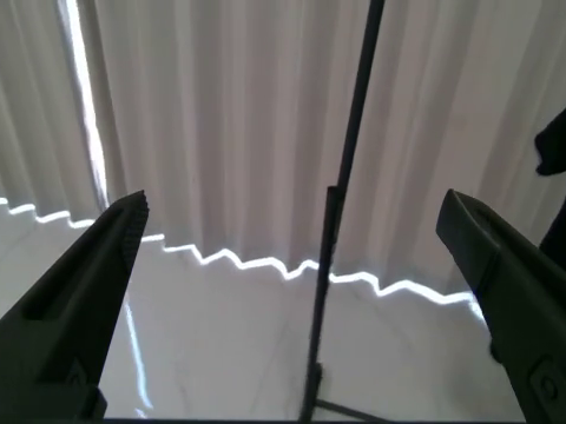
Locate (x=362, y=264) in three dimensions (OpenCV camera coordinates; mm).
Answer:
(315, 211, 1566)

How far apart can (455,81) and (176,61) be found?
2.848ft

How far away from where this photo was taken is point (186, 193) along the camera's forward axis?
1.544 meters

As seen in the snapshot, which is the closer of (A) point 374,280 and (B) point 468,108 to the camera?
(B) point 468,108

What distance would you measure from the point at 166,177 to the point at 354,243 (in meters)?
0.789

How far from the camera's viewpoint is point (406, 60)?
110.9cm

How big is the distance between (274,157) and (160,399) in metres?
0.861

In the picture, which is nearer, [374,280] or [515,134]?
[515,134]

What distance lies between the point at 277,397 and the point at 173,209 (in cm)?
85.6

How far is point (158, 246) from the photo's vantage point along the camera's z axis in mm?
1640

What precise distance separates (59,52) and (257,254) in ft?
3.530

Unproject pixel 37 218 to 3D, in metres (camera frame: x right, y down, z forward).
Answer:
(-1.116, 0.029, 1.658)

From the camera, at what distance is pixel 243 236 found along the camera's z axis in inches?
62.62

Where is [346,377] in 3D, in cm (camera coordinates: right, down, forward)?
(19.6, 52.6, 122.4)

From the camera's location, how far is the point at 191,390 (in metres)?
1.120

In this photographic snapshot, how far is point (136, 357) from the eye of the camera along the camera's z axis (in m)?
1.193

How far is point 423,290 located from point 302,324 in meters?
0.509

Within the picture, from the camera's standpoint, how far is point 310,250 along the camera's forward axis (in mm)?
1574

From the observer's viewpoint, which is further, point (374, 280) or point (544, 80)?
point (374, 280)

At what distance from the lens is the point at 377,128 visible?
4.098 ft

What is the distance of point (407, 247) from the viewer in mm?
1456
